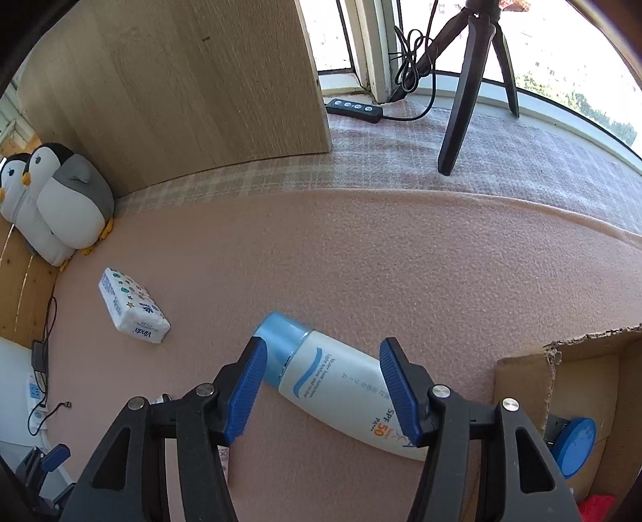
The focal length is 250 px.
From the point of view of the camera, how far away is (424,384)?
79mm

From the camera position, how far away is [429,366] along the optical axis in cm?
13.8

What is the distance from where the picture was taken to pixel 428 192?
0.180 meters

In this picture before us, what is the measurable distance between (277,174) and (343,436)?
0.231 meters

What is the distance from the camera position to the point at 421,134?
21.0 cm

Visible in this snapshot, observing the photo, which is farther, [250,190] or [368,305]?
[250,190]

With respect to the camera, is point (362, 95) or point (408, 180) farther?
point (362, 95)

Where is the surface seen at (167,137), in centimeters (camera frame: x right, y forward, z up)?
(-18.3, 21.6, 16.7)

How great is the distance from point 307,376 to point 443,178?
0.190m

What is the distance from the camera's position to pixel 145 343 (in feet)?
0.628

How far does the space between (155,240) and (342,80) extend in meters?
0.310

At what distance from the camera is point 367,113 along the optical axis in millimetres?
225

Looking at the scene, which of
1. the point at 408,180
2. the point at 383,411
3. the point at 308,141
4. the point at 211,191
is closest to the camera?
the point at 383,411

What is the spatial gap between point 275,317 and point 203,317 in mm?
80

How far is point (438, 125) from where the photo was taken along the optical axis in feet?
0.691

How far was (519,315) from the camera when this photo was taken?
13.3 cm

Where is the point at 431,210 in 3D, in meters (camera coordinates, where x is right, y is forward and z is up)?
(0.085, 0.176, 0.053)
